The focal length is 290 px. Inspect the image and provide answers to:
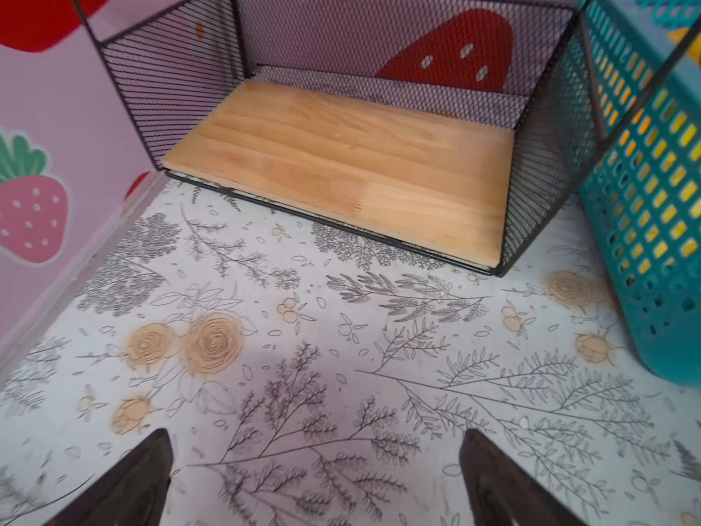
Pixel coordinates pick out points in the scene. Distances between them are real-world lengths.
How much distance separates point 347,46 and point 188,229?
0.987ft

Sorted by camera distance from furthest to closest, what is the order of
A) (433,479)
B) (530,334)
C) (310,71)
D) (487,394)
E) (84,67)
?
1. (310,71)
2. (84,67)
3. (530,334)
4. (487,394)
5. (433,479)

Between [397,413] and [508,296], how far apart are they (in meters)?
0.107

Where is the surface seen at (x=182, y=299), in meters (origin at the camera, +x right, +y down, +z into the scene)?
(-0.118, 0.024, 0.192)

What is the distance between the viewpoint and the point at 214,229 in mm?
228

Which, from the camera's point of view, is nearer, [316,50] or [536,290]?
[536,290]

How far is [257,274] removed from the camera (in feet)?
0.679

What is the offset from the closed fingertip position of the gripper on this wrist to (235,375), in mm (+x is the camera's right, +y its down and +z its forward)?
(-57, 8, 75)

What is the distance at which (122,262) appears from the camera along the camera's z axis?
206mm

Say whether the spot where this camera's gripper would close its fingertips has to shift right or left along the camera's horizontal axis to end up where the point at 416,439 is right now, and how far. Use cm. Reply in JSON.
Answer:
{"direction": "right", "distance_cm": 4.6}

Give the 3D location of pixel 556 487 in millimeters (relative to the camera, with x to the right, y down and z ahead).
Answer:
(99, 101, 150)

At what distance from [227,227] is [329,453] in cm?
17.0

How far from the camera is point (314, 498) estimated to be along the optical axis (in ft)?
0.452

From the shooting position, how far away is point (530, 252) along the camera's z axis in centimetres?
23.0

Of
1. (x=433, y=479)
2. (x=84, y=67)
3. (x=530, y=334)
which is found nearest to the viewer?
(x=433, y=479)

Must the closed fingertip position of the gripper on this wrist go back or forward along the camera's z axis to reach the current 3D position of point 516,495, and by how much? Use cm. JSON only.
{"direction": "back", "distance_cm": 2.1}

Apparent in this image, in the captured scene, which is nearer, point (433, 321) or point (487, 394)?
point (487, 394)

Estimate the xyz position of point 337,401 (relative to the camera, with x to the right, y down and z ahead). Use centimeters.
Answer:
(-0.8, 7.4, 16.3)

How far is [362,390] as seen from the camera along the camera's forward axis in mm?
168

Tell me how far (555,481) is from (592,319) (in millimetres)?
98

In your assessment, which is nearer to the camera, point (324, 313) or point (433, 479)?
point (433, 479)

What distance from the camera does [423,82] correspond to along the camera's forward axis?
39.3 cm

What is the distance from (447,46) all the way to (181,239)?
0.361m

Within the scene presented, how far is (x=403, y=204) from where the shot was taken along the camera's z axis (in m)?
0.234

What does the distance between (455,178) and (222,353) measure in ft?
0.701

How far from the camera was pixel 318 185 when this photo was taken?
0.242m

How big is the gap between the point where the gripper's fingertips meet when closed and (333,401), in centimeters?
7.5
